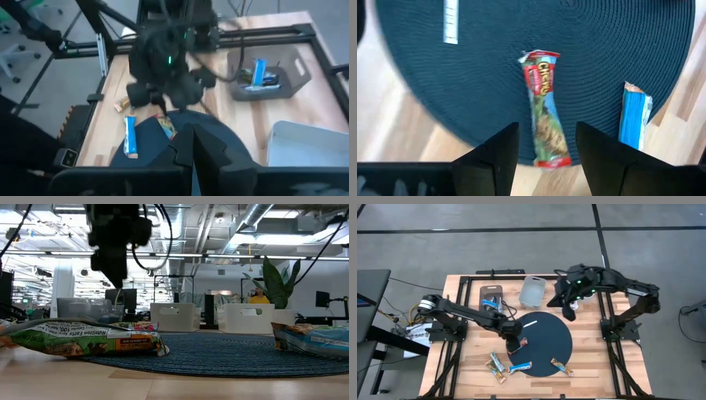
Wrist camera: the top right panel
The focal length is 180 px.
Input: Straight-line distance, gripper fingertips to the red-and-green Chewy bar seen at x=544, y=109?
A: 82 mm
B: 459 mm
C: 259 mm
D: 146 mm
Output: A: 82 mm
Input: Figure out the distance from the fingertips to the thin white strip seen at x=451, y=22.
A: 80 mm
B: 151 mm
C: 42 mm
Output: B: 151 mm
